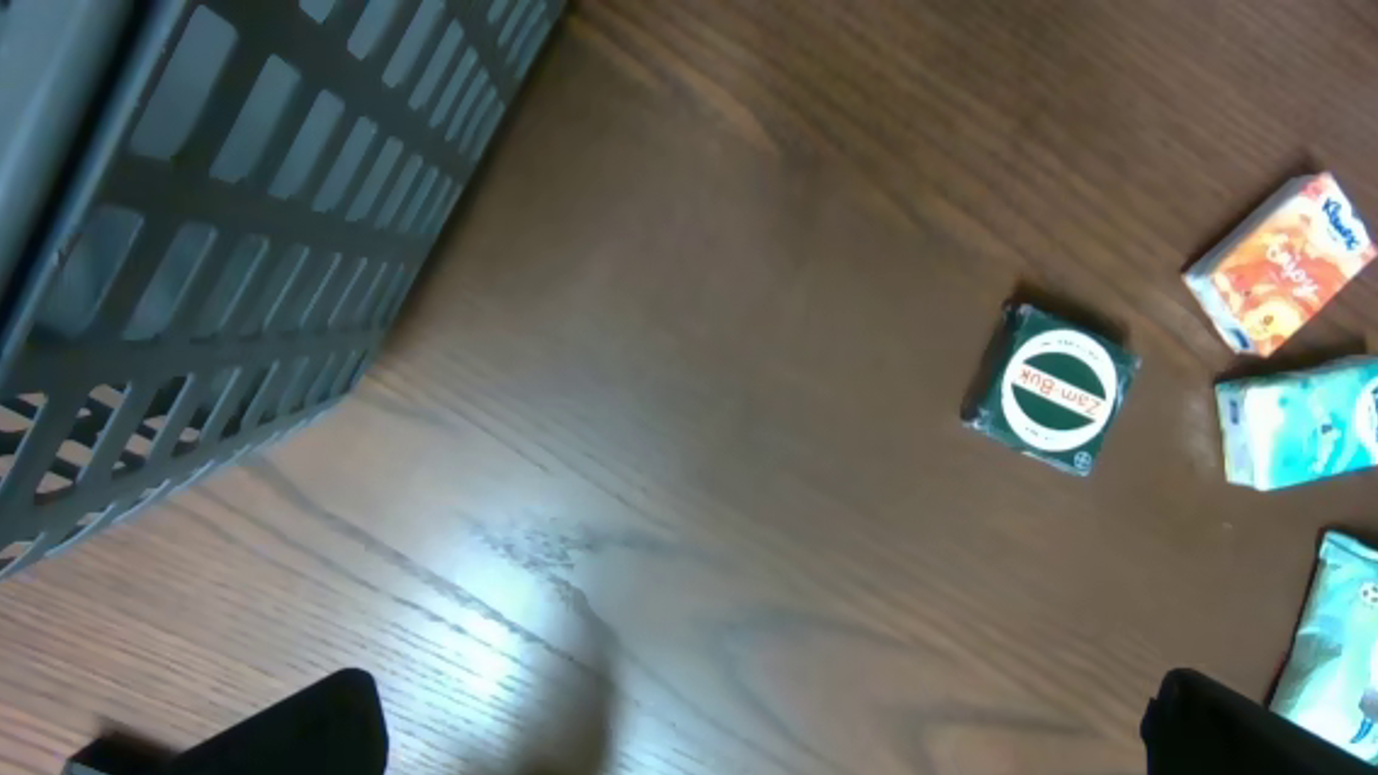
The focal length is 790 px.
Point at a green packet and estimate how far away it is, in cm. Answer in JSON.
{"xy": [1053, 392], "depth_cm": 36.3}
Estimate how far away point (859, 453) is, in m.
0.385
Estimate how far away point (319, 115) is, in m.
0.182
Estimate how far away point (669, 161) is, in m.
0.360
